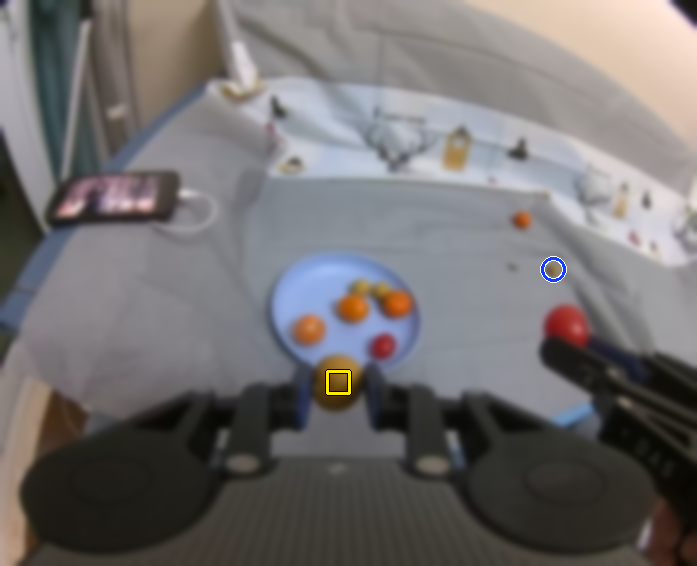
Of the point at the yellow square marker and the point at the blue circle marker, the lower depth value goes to the point at the yellow square marker.
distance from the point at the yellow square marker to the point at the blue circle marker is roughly 0.62 m
